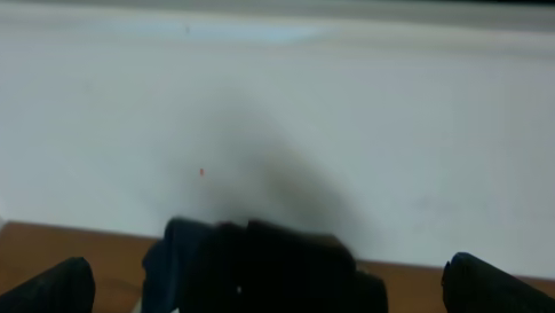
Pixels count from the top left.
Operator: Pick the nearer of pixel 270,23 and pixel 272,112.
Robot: pixel 270,23
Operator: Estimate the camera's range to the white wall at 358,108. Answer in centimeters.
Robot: 37.8
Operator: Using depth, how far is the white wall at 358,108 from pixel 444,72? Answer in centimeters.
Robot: 8.5
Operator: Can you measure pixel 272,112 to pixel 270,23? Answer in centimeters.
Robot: 9.7
